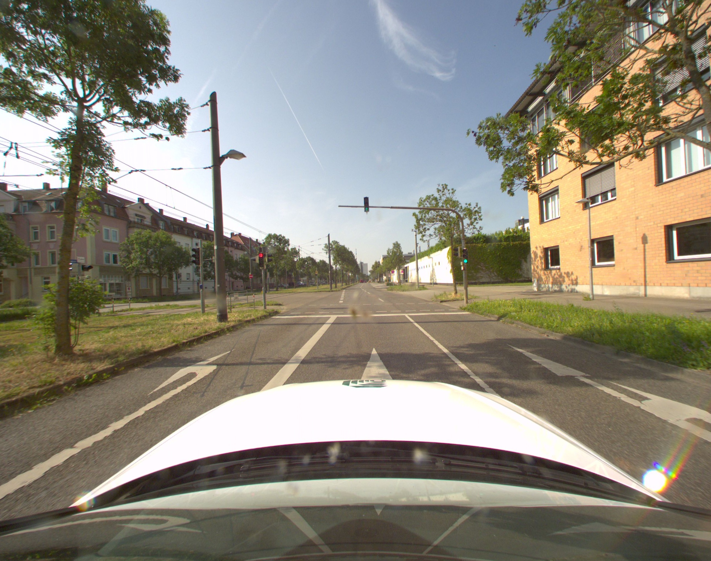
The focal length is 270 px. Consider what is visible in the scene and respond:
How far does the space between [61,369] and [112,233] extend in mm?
48732

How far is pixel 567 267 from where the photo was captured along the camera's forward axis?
16.6 metres

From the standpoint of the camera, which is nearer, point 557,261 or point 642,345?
point 642,345

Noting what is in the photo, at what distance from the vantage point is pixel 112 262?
3926 cm

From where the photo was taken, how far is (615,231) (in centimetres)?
1335

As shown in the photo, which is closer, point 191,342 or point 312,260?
point 191,342

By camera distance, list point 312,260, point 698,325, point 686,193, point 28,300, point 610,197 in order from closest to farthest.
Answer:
1. point 698,325
2. point 686,193
3. point 610,197
4. point 28,300
5. point 312,260

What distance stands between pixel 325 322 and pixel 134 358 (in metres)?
5.66

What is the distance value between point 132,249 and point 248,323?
38348 millimetres

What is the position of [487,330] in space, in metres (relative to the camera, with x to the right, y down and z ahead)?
(3.62, 1.47, 7.62)

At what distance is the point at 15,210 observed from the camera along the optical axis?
36591 millimetres

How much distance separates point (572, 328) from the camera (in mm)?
6352

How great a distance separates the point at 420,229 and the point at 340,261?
28930mm

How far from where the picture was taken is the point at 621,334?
5273mm

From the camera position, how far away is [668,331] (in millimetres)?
4413

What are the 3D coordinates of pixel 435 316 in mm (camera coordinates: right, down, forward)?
(3022, 1503, 10731)

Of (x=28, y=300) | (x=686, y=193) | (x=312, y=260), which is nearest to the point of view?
(x=686, y=193)

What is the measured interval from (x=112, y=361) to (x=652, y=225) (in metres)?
18.9

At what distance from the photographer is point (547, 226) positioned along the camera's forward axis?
18304mm

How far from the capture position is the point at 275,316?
473 inches

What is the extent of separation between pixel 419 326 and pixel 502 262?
34607mm

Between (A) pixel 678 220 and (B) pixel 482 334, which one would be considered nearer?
(B) pixel 482 334

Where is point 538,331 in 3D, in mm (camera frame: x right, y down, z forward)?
(4772, 1385, 7152)
